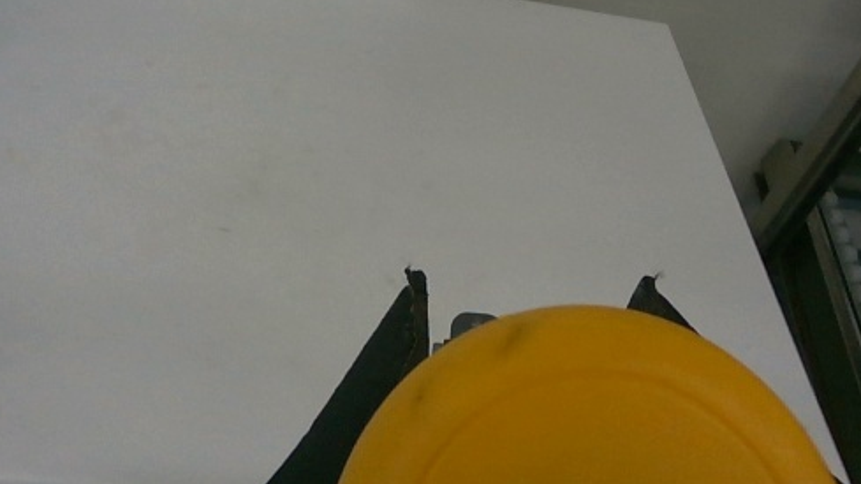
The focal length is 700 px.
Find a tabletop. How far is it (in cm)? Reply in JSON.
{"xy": [240, 171], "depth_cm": 45.6}
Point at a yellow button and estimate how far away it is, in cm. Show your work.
Position in the image: (592, 440)
Edge pixels: (363, 432), (805, 432)
Apparent span = 805 - 363 = 442 px
Physical span ≈ 4.2 cm
Distance = focal length · physical span / apparent span = 700 · 4.2 / 442 = 6.7 cm
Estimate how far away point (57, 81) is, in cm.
48.2
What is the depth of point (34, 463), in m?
0.308
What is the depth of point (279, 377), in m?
0.359
